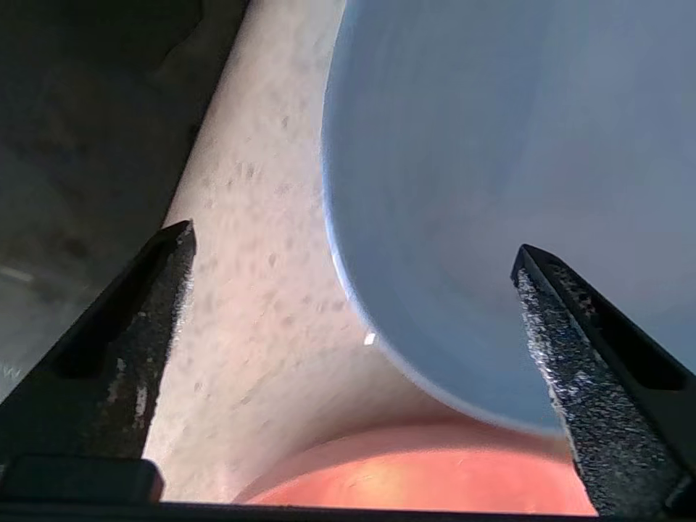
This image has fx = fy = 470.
(1) Tell me how far into the scene the point at <168, 151> sits, measured from the camera. Give it in cm. Just the number.
Solution: 13.0
(2) Looking at this photo, what's the depth of the point at <587, 58>? Give it in cm. Just the number.
Solution: 13.3
(3) Tell me how far into the scene the point at <3, 72> sits, measured from the camera. Give it in cm. Just the number.
Solution: 11.5
(4) Depth of the point at <425, 404> from the viewer? Give it in cm. Just the number.
Solution: 18.8
(5) Q: distance between the point at <531, 135> and the point at <3, 72>? Give it in cm. Just the number.
Solution: 14.6
(6) Tell me how far into the scene the point at <531, 135> sits, measured from the camera. Give it in cm. Just the number.
Solution: 14.1
(7) Camera distance of the point at <165, 175>? Give it in cm. Just the number.
Solution: 13.3
